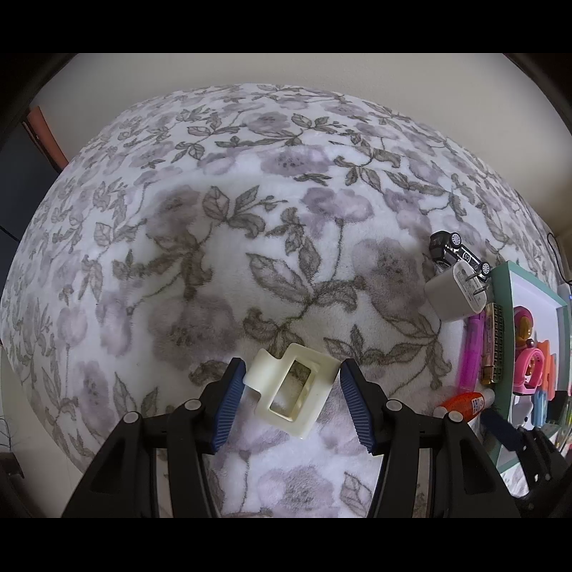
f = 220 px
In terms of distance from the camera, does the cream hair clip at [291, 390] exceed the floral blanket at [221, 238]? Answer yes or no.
no
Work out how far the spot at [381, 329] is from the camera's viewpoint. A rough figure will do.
16 centimeters
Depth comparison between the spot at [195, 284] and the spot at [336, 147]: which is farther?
the spot at [336, 147]
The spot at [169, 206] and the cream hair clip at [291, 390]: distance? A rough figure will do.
20 centimeters
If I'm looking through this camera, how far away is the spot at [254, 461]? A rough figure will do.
13 centimeters
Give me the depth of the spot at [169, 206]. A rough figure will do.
18 centimeters
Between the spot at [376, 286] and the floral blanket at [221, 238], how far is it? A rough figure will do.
13 centimeters
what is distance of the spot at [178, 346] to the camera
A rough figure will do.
15 centimeters
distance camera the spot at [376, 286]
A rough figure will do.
16 centimeters
